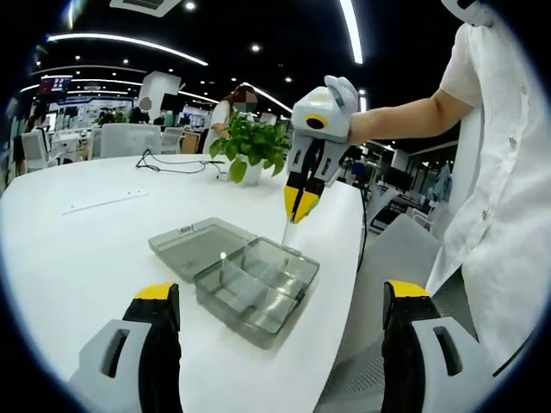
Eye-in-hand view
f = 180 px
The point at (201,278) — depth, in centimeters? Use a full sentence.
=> The camera is separated from the point at (201,278) by 19.9 cm.
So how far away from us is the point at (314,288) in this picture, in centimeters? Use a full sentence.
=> In camera coordinates, the point at (314,288) has a depth of 28.6 cm.
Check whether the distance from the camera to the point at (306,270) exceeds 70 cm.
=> nope
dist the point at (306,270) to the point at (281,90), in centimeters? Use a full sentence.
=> The distance of the point at (306,270) from the point at (281,90) is about 549.6 cm.
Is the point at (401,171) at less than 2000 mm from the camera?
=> nope
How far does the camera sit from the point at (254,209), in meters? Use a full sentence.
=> The camera is separated from the point at (254,209) by 0.546 m.
